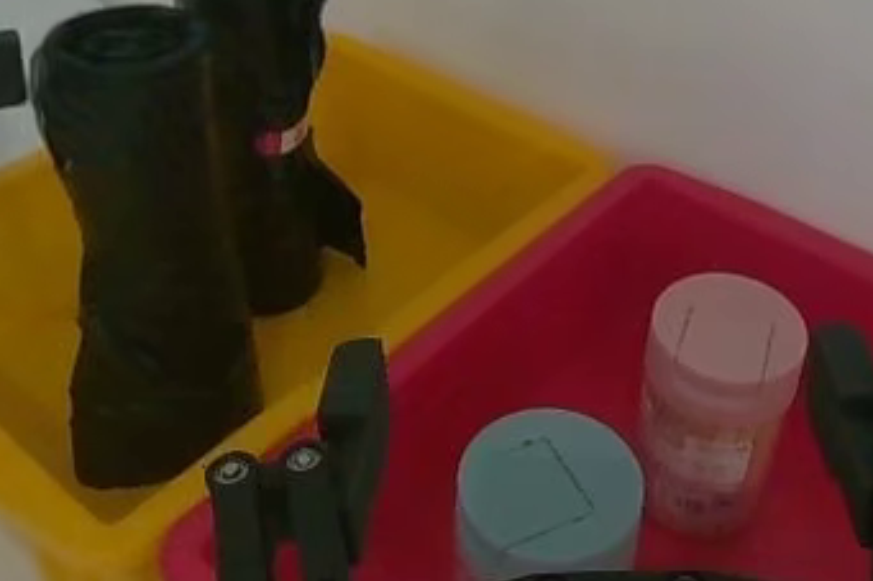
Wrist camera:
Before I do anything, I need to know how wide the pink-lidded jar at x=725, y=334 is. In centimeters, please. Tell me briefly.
About 4.4 centimeters across.
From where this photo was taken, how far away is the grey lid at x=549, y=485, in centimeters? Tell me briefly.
It's about 26.2 centimeters away.
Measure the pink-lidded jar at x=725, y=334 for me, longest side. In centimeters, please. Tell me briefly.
Looks like 8.9 centimeters.
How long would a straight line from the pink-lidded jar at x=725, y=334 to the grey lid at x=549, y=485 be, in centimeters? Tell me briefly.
The distance is about 8.2 centimeters.
